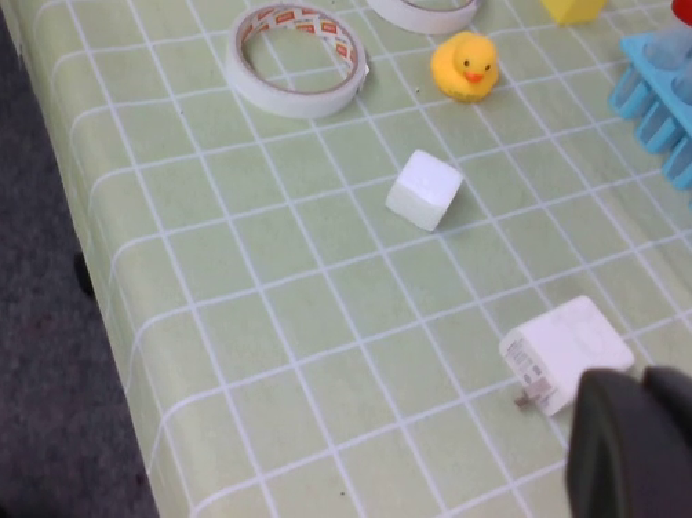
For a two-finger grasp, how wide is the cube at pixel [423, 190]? 3.4 cm
